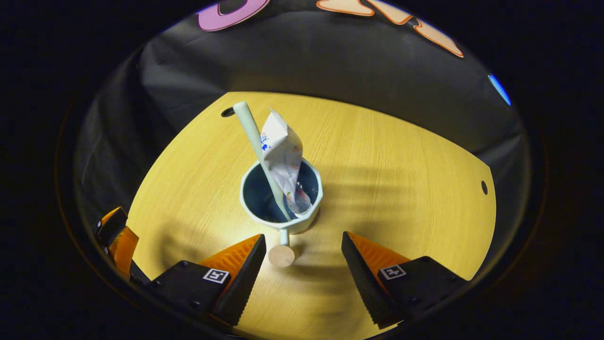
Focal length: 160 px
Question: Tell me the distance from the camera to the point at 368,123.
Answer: 32.9 centimetres.

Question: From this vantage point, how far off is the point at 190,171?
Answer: 29.0 centimetres.

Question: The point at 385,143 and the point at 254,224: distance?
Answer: 32.8 centimetres.

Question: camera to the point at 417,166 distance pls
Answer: 27.3 centimetres.

